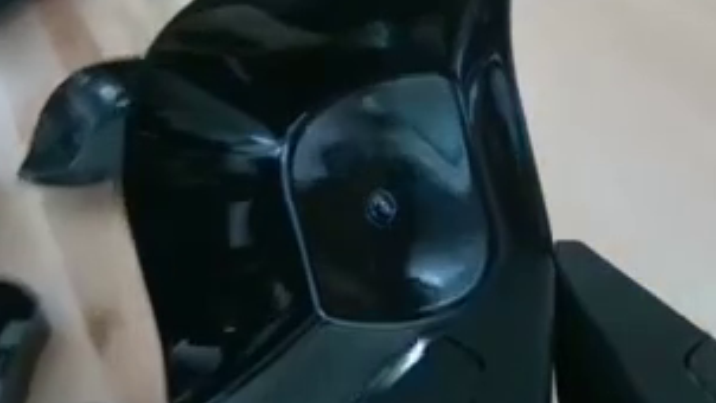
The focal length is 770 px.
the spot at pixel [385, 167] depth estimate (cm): 12
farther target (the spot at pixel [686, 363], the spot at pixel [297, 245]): spot at pixel [297, 245]
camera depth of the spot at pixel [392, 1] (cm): 12
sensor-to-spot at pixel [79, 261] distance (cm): 47
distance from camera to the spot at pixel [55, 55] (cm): 55
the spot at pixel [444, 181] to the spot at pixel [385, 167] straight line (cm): 1
